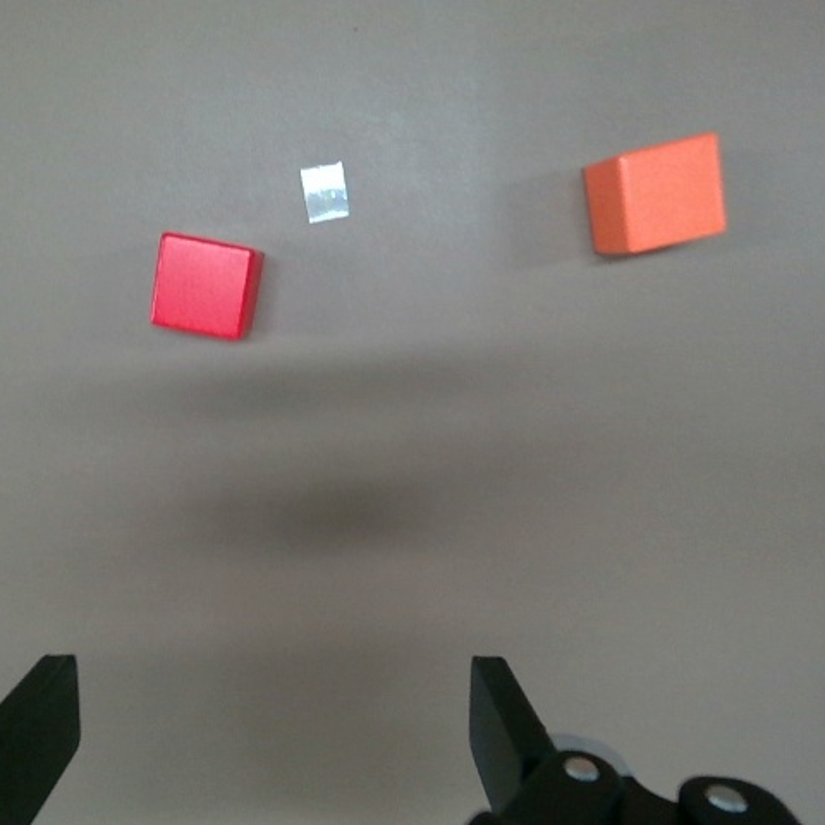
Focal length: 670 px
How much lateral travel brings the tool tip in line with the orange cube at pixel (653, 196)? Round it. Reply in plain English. Centering the tool tip on the orange cube at pixel (653, 196) calls for a sideways translation of 0.18 m right.
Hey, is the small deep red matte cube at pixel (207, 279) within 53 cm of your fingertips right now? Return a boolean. true
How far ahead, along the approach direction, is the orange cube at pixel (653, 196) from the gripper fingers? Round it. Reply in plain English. Only counting the approach direction, the orange cube at pixel (653, 196) is forward of the fingertip plane by 0.19 m.
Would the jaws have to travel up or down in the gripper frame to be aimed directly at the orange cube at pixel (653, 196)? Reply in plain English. In the gripper's frame, the vertical direction toward the orange cube at pixel (653, 196) is up.
